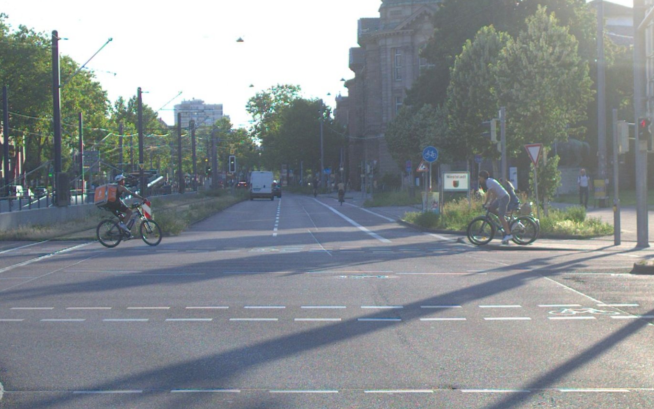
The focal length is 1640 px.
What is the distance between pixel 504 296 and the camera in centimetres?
2188

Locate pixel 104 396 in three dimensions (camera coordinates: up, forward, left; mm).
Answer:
(-1369, 11776, 1599)

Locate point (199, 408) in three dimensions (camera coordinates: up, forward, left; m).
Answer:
(-1.39, 11.29, 0.88)

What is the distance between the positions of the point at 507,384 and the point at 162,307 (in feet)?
27.3

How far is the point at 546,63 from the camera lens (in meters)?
55.6

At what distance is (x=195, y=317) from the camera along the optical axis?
18.7 meters

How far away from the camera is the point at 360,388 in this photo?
12308 mm

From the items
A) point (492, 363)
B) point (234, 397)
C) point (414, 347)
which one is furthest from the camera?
point (414, 347)

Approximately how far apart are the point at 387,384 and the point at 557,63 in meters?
43.7

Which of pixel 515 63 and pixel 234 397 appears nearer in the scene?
pixel 234 397

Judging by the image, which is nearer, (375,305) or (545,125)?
(375,305)

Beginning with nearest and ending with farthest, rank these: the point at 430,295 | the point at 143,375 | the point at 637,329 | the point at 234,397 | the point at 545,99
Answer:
the point at 234,397 → the point at 143,375 → the point at 637,329 → the point at 430,295 → the point at 545,99

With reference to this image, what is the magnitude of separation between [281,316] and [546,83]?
38.0 m

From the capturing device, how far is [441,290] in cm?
2308

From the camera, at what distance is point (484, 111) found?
69.7m

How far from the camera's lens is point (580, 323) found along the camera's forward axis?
58.7ft

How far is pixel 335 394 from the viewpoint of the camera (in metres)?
11.9

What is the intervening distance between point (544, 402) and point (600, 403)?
0.42 meters

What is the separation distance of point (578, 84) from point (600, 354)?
41.4m

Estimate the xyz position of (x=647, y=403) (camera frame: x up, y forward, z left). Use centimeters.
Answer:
(-138, 1145, -223)

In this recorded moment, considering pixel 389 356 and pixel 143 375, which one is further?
pixel 389 356

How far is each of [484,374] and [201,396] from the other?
258 cm

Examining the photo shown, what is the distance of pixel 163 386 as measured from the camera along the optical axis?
1234cm
